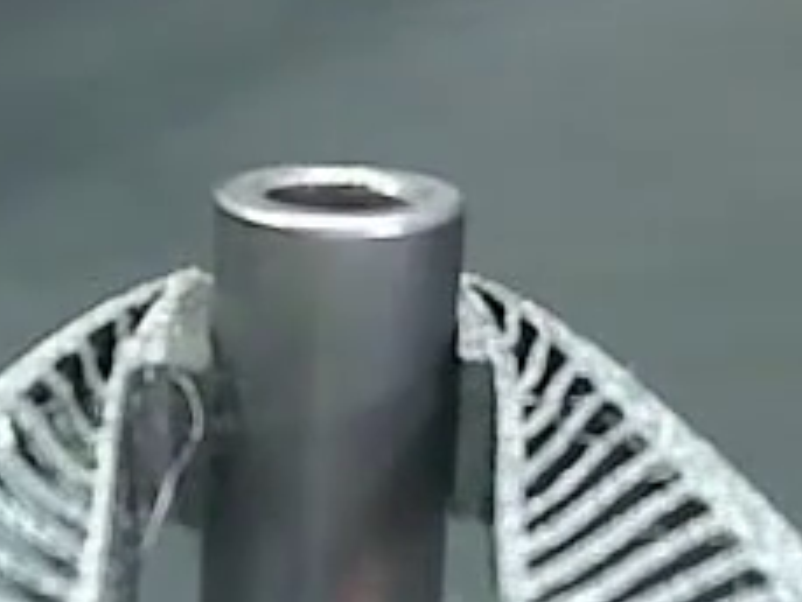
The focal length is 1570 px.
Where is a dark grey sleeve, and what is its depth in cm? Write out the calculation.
Position in the image: (327, 411)
Endpoints: (211, 419), (452, 431)
Span in the image = sqrt((452 - 211)^2 + (431 - 419)^2) = 241 px
Real span ≈ 1.9 cm
Distance from the camera = focal length * real span / span in the image = 1570 * 1.9 / 241 = 12.4 cm
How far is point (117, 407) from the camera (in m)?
0.114
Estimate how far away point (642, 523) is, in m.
0.101
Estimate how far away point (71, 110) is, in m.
0.277
